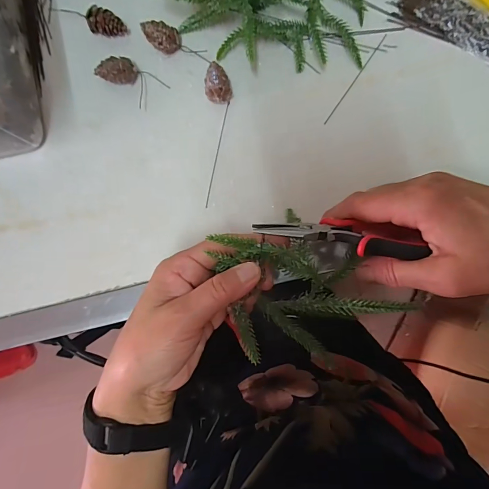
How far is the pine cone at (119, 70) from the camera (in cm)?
31.5
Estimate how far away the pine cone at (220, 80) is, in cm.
30.9
